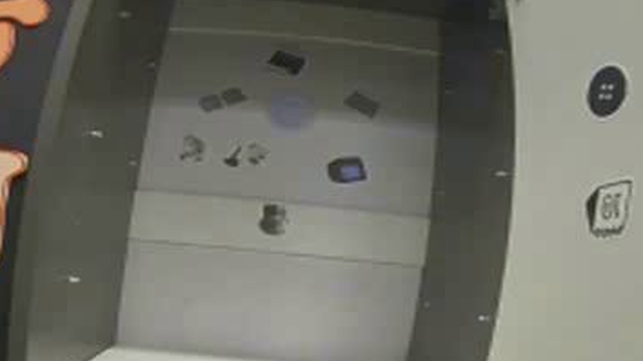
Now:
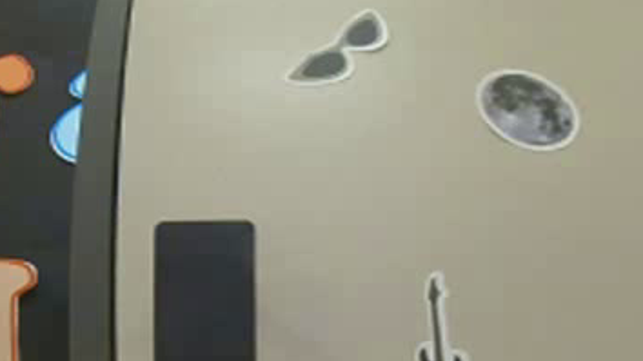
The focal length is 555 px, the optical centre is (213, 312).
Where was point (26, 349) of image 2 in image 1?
[9, 219]
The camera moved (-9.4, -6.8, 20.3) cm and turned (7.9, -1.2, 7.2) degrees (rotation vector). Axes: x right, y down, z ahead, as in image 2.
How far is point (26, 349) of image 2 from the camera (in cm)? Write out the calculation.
Match in image 1: (9, 219)
Lens distortion: too large to triangulate
Depth by eye ~ 79.4 cm
